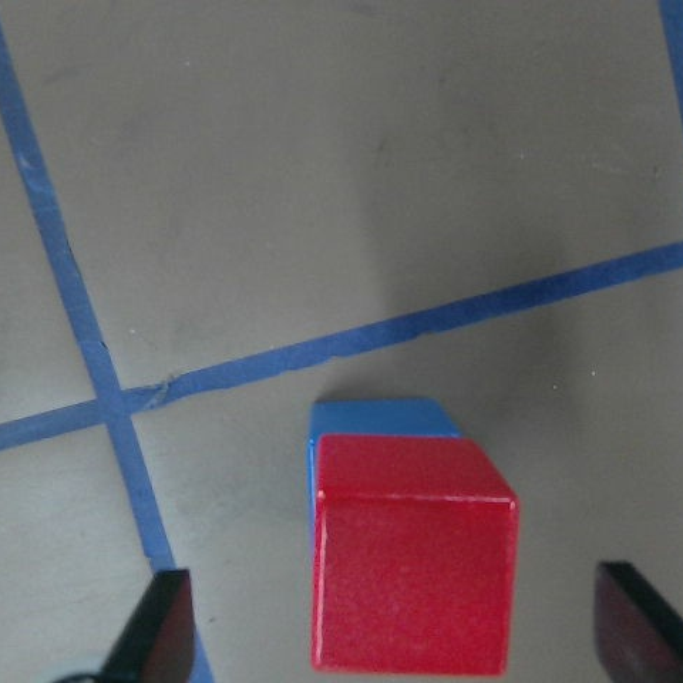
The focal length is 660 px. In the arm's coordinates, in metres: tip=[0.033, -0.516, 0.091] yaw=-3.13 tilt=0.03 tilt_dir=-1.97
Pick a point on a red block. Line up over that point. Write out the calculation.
Red block: at (414, 511)
Spot straight below the gripper: (388, 578)
Gap right in the picture ≈ 0.007 m
Gap up in the picture ≈ 0.017 m
Picture right, in the arm's axes = (cos(yaw), sin(yaw)) = (cos(-3.13), sin(-3.13)) = (-1.000, -0.012)
Picture up, in the arm's axes = (-sin(yaw), cos(yaw)) = (0.012, -1.000)
Move = gap right * picture right + gap up * picture up = 0.007 * (-1.000, -0.012) + 0.017 * (0.012, -1.000) = (-0.007, -0.017) m
Goal = tip + move = (0.033, -0.516) + (-0.007, -0.017) = (0.026, -0.533) m
Length of the move = sqrt((-0.007)^2 + (-0.017)^2) = 0.018 m
Lined up before moving (within 0.02 m)? 0.018 < 0.02, so yes
